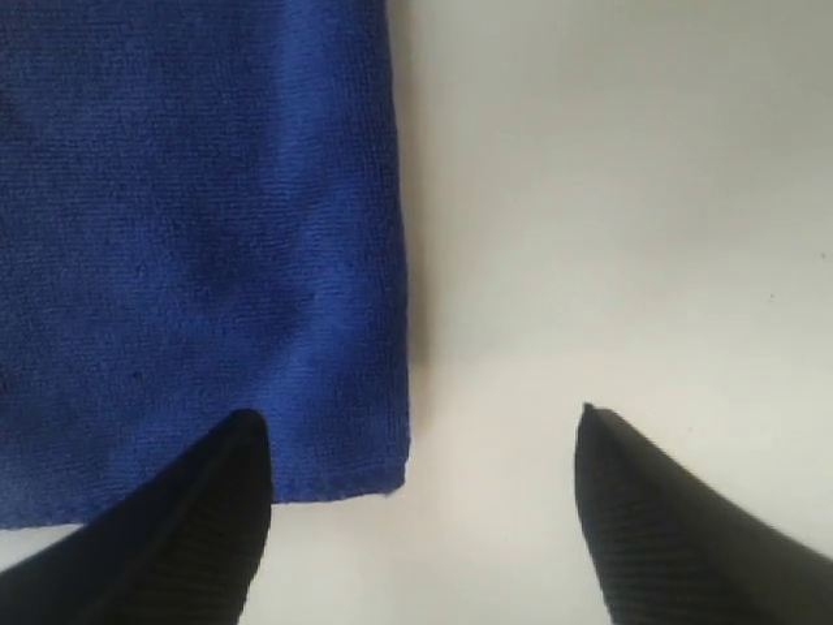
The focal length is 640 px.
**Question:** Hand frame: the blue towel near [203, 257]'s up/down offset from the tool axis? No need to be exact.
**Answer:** The blue towel is 3 centimetres up.

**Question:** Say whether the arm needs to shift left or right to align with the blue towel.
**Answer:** Left, judging by the image.

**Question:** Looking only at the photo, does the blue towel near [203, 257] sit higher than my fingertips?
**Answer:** Yes.

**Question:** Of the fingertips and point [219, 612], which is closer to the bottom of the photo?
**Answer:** Point [219, 612] is closer to the bottom edge than the fingertips.

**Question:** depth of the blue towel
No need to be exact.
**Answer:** I'd say 14 centimetres.

